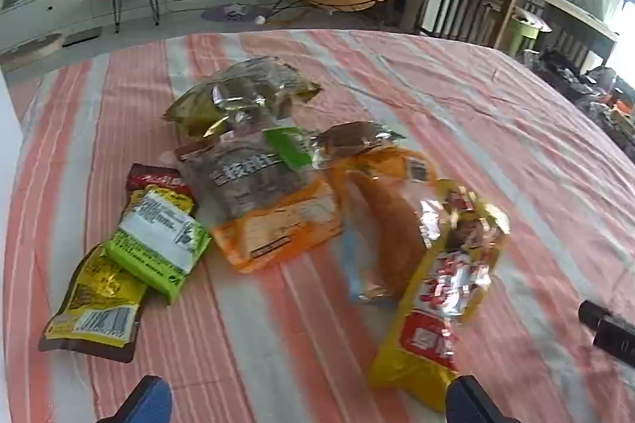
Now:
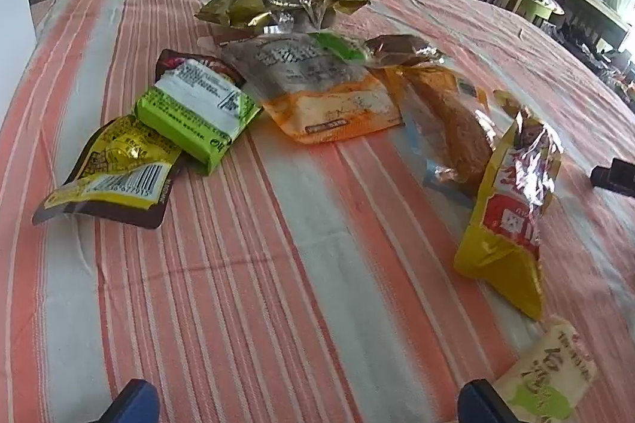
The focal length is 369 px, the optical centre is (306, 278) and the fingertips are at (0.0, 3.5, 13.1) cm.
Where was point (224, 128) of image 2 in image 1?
[180, 263]
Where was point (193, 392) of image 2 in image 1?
out of view
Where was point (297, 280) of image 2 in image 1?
[238, 397]
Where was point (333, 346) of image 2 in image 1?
out of view
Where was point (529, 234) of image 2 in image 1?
[440, 349]
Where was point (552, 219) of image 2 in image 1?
[490, 306]
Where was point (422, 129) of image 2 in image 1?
[361, 237]
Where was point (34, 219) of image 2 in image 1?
[39, 345]
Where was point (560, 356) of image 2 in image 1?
out of view
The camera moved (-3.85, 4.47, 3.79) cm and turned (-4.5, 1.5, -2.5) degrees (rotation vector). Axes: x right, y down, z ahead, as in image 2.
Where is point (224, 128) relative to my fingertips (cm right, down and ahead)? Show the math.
Match in image 1: (180, 263)
Lens distortion: too large to triangulate
Depth by eye ≈ 16.5 cm
Right of the camera ≈ -4.0 cm
Down from the camera ≈ -7.3 cm
From the fingertips = (right, down, depth) - fingertips = (-4.0, -7.3, 16.5) - (0.0, 3.5, 13.1) = (-4.0, -10.8, 3.4) cm
Would closing now pinch that exact spot? no
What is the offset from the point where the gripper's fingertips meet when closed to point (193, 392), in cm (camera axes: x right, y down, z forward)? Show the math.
Match in image 1: out of view, so can't triangulate
Depth by eye ≈ 11.8 cm
Right of the camera ≈ -3.9 cm
Down from the camera ≈ 3.9 cm
From the fingertips = (right, down, depth) - fingertips = (-3.9, 3.9, 11.8) - (0.0, 3.5, 13.1) = (-3.9, 0.4, -1.3) cm
Would closing now pinch that exact spot? maybe
